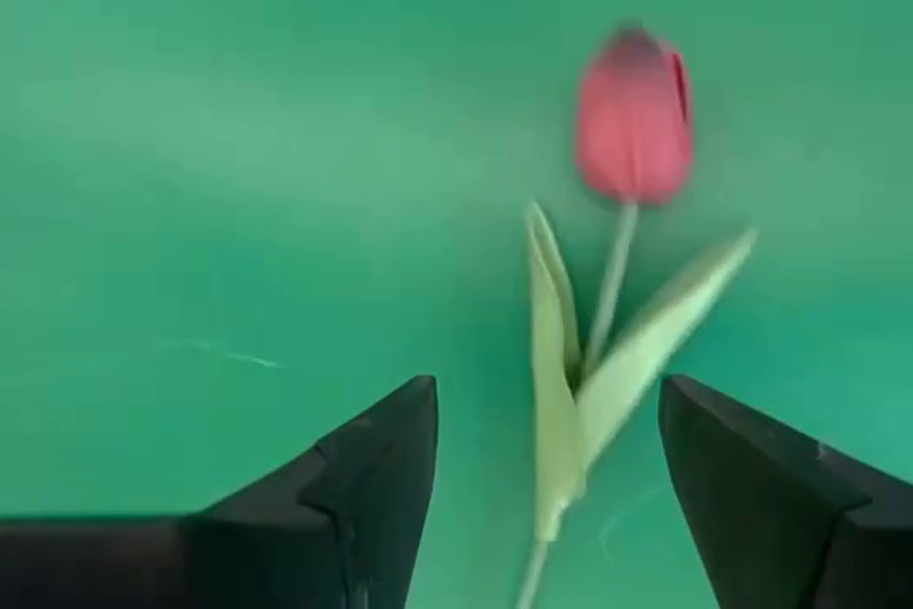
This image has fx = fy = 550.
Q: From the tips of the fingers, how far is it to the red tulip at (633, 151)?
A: 7.8 centimetres.
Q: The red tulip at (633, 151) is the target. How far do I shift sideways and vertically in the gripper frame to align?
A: 2.5 centimetres to the right, 4.1 centimetres up.
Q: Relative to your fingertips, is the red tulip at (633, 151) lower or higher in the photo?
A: Higher.
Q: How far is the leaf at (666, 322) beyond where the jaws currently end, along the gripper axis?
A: 6.2 centimetres.
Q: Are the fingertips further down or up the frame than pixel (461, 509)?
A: Up.
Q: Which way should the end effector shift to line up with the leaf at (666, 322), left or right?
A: Right.
